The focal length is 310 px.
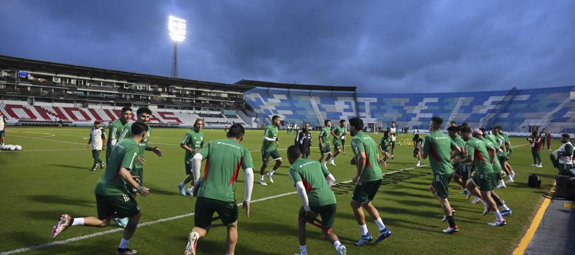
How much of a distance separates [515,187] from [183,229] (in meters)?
11.4

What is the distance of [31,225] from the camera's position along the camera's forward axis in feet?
19.3

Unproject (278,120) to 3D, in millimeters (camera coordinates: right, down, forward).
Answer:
(-328, -280, 11750)

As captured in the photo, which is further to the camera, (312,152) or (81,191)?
(312,152)

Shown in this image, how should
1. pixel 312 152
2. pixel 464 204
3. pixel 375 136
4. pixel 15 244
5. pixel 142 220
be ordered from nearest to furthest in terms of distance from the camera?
pixel 15 244 → pixel 142 220 → pixel 464 204 → pixel 312 152 → pixel 375 136

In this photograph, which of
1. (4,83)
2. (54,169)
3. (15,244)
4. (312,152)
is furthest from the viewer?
(4,83)

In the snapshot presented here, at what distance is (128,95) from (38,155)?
6771 centimetres

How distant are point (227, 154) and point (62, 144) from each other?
85.5 ft

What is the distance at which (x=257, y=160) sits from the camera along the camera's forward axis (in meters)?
17.8

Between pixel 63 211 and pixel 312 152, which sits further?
pixel 312 152

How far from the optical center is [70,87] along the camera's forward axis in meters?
70.4

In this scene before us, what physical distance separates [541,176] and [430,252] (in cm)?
1197

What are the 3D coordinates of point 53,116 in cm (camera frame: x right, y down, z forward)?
(-4825, -218, 6375)

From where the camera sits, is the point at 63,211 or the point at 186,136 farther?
the point at 186,136

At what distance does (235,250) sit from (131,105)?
81.5m

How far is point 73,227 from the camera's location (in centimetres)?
598

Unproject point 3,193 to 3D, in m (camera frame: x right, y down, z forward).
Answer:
(-7.71, 1.79, 8.38)

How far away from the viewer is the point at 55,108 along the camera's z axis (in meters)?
66.7

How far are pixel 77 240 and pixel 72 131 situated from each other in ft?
154

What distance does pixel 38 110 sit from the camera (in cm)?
6384

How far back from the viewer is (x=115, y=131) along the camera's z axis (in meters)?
7.61

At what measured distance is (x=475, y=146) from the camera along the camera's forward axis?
7.21m

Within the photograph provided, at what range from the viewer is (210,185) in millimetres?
4047
